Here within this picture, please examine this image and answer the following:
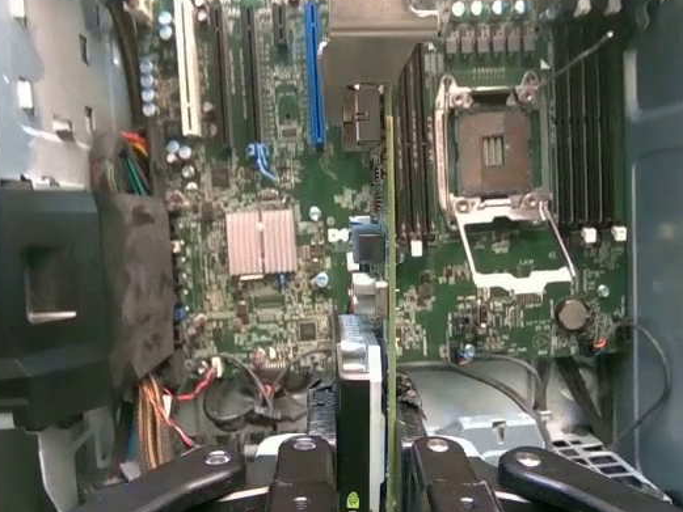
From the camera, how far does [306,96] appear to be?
1.112 ft

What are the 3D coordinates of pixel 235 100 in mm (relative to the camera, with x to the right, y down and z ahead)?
(-70, -103, 338)

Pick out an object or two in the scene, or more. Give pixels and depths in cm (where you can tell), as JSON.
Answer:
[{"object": "gpu", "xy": [365, 380], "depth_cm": 12.2}, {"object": "black shroud", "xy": [24, 295], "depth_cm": 20.4}, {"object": "motherboard", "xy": [260, 164], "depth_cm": 32.7}, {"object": "open CPU socket", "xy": [496, 151], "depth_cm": 34.5}, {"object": "silvery bracket", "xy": [371, 20]}]

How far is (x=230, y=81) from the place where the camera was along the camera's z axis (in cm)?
33.6

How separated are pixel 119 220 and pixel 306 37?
6.85 inches

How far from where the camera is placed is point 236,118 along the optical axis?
0.339 metres

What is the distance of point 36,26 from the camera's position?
22.9 cm

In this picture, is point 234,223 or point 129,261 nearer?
point 129,261

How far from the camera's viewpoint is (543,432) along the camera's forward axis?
0.282 meters

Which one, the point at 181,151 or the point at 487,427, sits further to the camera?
the point at 181,151

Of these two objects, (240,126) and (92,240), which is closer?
(92,240)

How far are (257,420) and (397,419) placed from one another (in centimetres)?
21.8

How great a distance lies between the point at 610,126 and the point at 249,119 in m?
0.242

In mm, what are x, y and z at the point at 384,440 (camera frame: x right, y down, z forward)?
(10, 44, 125)

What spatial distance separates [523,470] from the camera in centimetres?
9.7

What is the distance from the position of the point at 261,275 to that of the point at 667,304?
25.5cm

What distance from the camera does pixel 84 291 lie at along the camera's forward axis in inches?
8.78

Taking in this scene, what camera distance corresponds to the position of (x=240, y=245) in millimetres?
340
